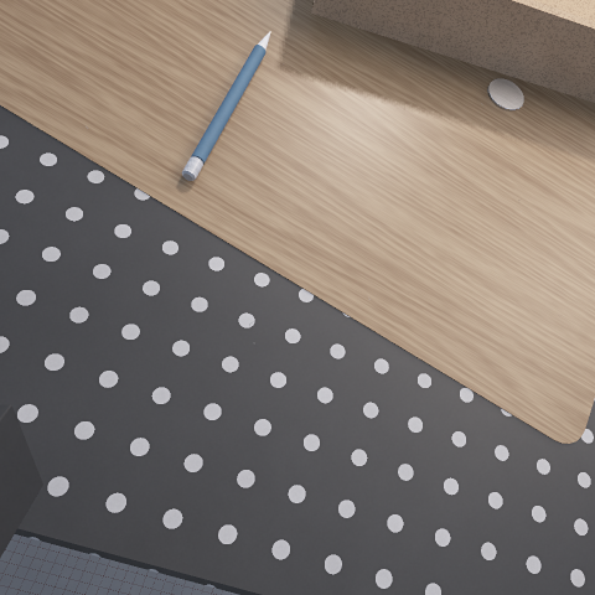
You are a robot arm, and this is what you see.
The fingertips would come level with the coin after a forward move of 13 inches.
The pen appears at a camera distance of 12 inches.
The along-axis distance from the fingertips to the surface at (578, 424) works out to 6 inches.
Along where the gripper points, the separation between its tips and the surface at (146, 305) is 6 inches.
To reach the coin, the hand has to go right.
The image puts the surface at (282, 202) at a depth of 12 inches.
